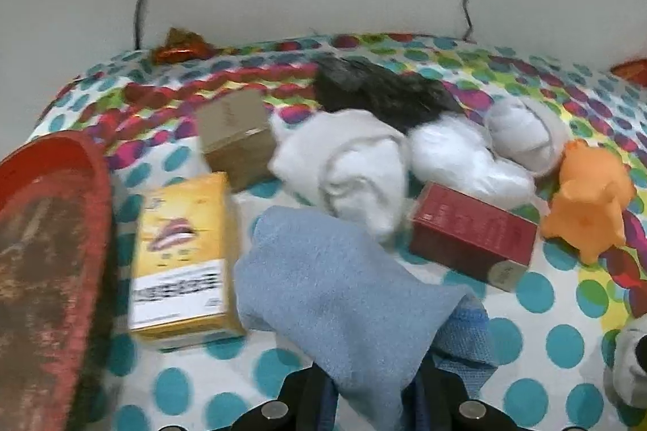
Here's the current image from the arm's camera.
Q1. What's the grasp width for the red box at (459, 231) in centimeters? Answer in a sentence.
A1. For the red box at (459, 231), the width is 3.8 cm.

